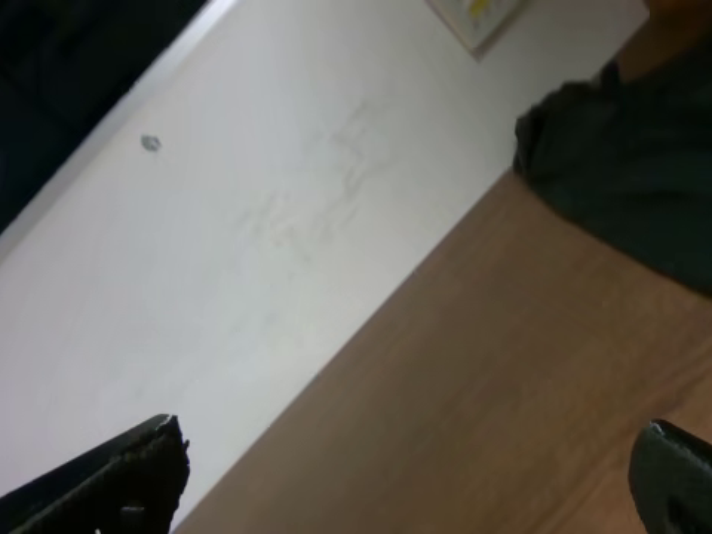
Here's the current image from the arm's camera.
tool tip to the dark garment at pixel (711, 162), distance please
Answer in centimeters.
35.2

